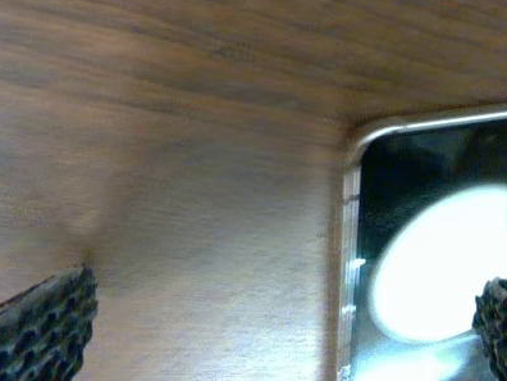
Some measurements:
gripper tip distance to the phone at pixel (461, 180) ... 5.5 centimetres.
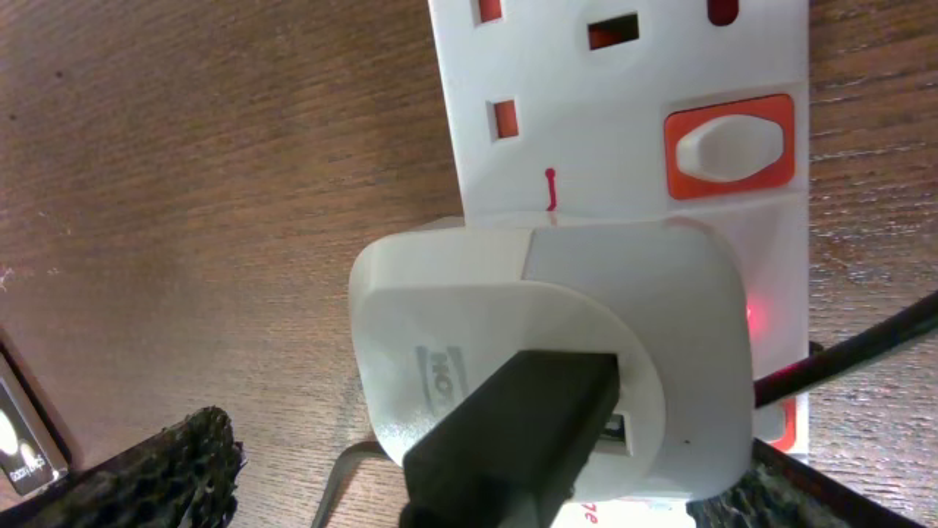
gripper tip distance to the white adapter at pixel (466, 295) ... 3.7 centimetres.
